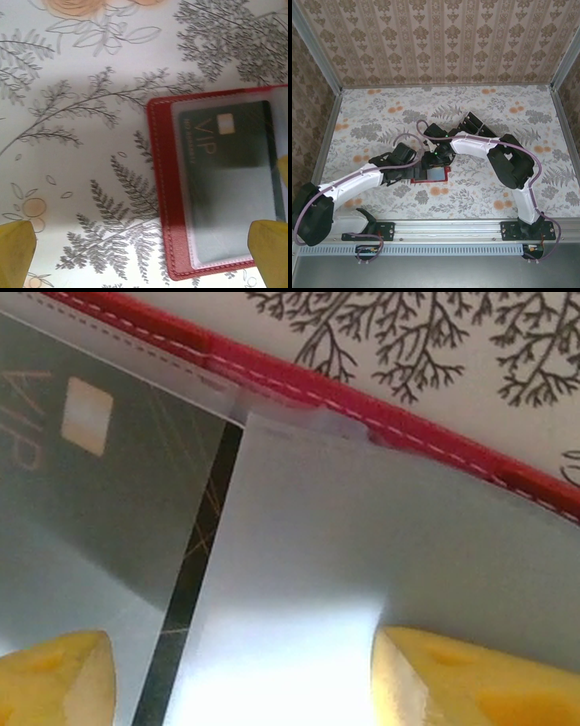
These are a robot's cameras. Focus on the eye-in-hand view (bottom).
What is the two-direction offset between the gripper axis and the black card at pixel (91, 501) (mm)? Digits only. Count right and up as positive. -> -26, 15
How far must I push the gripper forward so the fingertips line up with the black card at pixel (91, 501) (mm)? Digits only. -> 20
